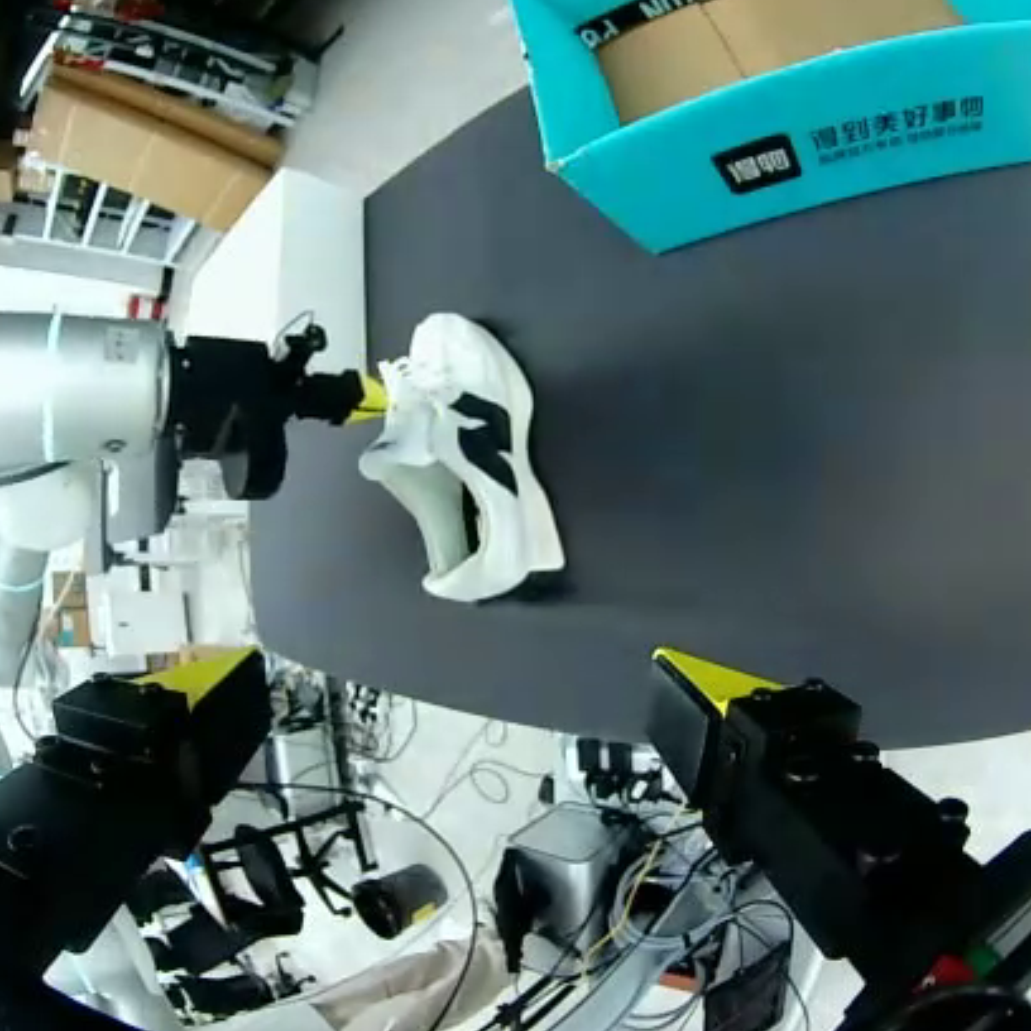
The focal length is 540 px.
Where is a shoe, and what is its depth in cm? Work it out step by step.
Pixel: (453, 440)
Endpoints: (364, 475), (525, 444)
Size in the image = √((525 - 364)² + (475 - 444)²) = 164 px
True size ≈ 14.7 cm
Depth = focal length · true size / size in the image = 540 · 14.7 / 164 = 48.4 cm
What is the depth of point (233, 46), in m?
2.494
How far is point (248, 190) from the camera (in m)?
3.160
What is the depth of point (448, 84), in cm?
186.8
